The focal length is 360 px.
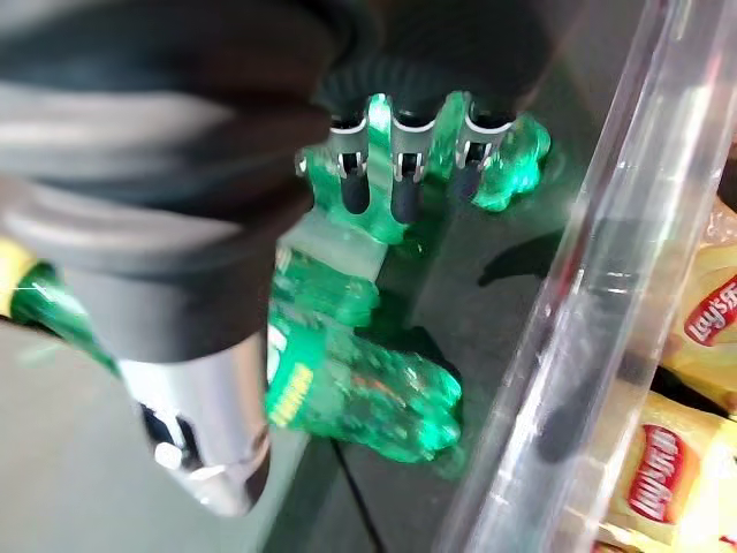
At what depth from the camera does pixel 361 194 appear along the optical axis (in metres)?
0.174

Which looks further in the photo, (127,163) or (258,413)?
(258,413)

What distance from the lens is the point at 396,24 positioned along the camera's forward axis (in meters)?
0.060

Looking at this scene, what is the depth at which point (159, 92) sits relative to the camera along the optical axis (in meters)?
0.041

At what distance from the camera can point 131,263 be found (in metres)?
0.050

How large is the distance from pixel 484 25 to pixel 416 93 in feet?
0.072

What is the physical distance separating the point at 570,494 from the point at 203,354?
200mm

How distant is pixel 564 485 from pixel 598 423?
3.5cm

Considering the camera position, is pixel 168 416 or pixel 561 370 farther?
pixel 561 370

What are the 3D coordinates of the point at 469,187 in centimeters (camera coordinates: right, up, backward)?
(5.3, 4.8, -16.4)

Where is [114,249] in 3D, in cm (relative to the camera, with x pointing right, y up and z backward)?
(-3.2, 0.6, -4.9)

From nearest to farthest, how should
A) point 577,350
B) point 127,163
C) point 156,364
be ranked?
1. point 127,163
2. point 156,364
3. point 577,350

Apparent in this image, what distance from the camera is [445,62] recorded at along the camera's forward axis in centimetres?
7.4

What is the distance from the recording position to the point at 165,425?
0.072m

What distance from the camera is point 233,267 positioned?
0.058 metres

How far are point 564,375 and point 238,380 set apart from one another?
7.30 inches

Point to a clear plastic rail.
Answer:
[576, 300]

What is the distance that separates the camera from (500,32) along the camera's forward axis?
0.067m
